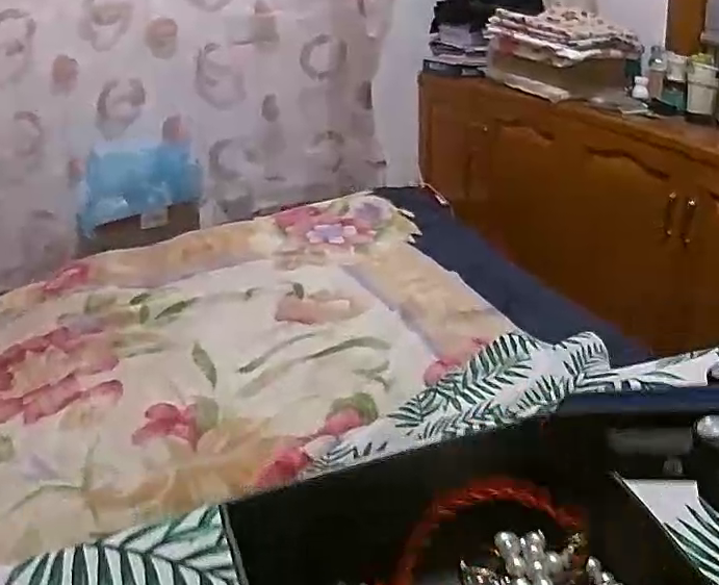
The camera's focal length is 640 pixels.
- estimated depth of the black open box at x=286, y=558: 0.2 m.
- distance from camera to the surface at x=281, y=99: 2.0 m.
- the wooden dresser at x=650, y=214 distance to camera: 1.4 m.
- more remote of the surface at x=193, y=105 and the floral bedspread at x=140, y=371: The surface at x=193, y=105.
- depth at the surface at x=555, y=286: 1.8 m.
- the surface at x=131, y=54 vs the surface at x=253, y=567 closest: The surface at x=253, y=567.
- the surface at x=479, y=117 observed depth: 2.0 m.
